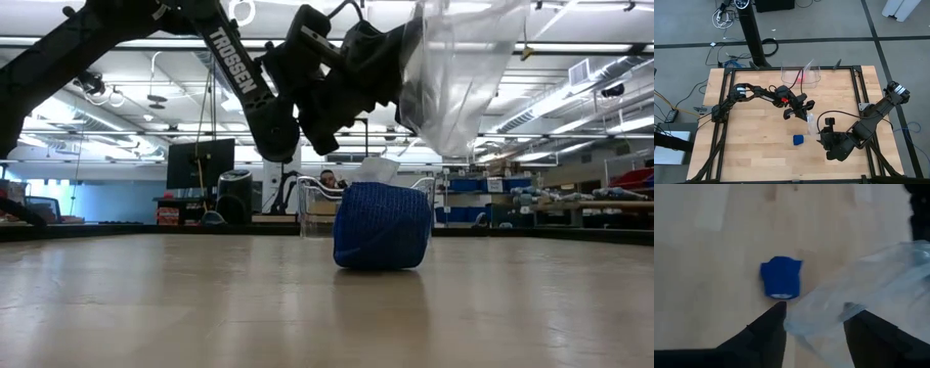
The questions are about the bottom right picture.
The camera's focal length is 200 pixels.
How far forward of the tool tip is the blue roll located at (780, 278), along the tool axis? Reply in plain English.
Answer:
Projected onto the approach axis, the distance from the fingertips to the blue roll located at (780, 278) comes to 18.3 centimeters.
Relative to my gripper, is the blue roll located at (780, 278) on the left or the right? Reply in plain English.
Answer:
To grasp the blue roll located at (780, 278), the jaws have to slide left.
